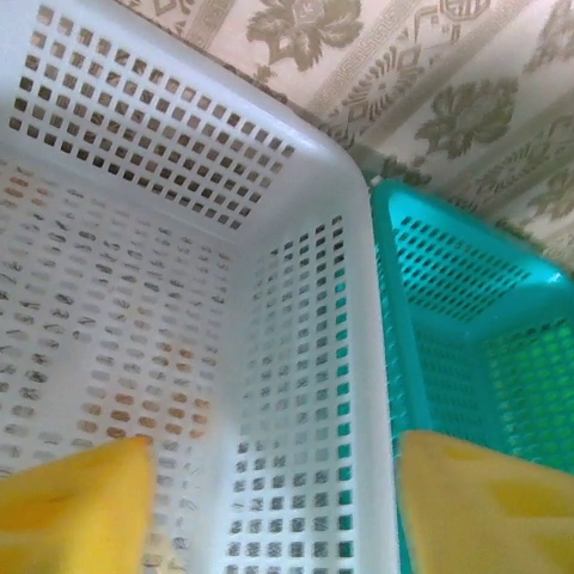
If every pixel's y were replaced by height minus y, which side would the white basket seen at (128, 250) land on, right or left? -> left
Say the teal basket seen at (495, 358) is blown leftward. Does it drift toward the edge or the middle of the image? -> the middle
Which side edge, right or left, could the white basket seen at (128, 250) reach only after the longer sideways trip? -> right
